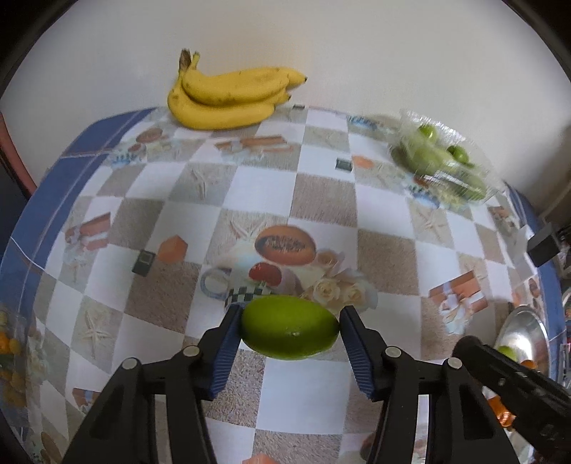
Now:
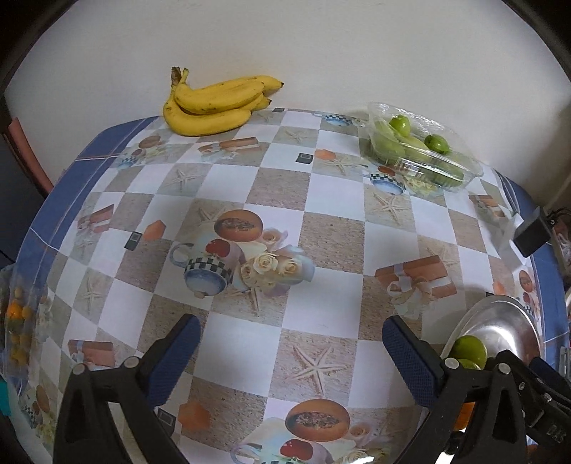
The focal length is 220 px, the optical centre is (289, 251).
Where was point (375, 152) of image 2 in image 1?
[411, 162]
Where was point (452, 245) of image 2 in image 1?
[482, 259]
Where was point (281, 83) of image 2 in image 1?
[304, 77]
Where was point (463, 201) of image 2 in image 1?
[484, 214]
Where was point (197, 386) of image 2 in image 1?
[263, 438]
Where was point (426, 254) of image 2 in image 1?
[464, 270]
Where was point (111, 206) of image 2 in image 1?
[108, 215]
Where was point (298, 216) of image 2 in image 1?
[351, 234]
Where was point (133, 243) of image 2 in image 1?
[144, 266]
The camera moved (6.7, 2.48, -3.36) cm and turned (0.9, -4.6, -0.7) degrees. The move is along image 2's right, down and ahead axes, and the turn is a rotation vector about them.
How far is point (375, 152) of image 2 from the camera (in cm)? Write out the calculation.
Same point in image 1: (411, 162)
Lens distortion: too large to triangulate
Depth by eye ≈ 27.3 cm
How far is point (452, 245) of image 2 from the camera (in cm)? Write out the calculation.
Same point in image 1: (482, 259)
Lens distortion: too large to triangulate
Depth by eye ≈ 22.0 cm
